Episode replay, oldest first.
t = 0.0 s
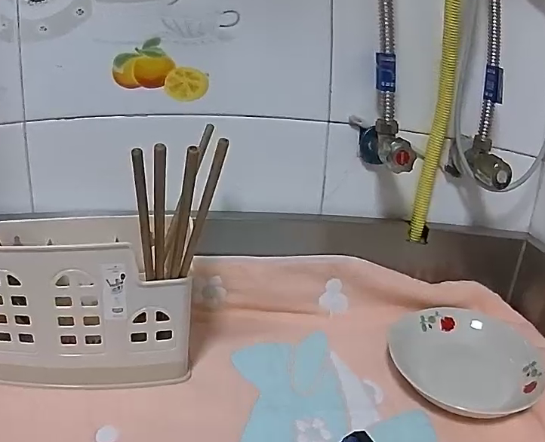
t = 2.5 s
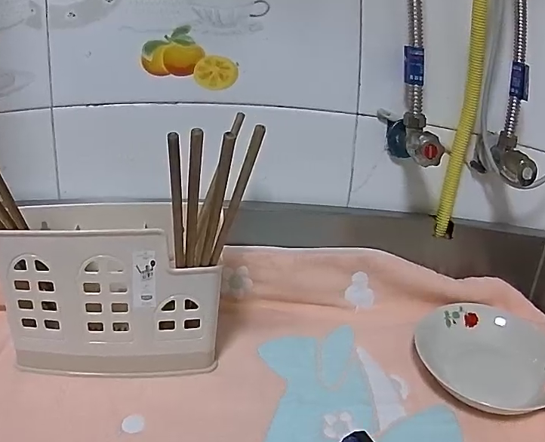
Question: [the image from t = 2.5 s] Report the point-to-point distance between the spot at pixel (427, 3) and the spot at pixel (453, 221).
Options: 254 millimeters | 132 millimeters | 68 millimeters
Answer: 254 millimeters

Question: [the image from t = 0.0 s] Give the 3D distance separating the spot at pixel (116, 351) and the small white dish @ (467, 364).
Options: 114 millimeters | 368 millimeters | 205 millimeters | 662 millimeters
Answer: 368 millimeters

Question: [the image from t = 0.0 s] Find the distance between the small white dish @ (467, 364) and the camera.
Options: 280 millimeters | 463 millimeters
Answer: 463 millimeters

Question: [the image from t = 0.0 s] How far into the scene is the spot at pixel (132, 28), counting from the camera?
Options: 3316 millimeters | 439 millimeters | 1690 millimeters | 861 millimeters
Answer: 439 millimeters

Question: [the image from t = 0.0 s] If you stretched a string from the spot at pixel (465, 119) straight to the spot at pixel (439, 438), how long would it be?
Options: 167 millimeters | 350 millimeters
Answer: 350 millimeters

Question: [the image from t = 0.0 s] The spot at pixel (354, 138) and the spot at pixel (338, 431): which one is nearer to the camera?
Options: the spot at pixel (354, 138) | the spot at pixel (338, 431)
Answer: the spot at pixel (338, 431)

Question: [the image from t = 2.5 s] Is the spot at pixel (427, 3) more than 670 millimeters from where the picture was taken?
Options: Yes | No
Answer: No

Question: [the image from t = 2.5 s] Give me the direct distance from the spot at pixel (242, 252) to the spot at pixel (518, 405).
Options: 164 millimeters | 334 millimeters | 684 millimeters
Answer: 334 millimeters

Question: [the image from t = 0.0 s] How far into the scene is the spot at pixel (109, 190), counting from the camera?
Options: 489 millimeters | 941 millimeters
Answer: 489 millimeters

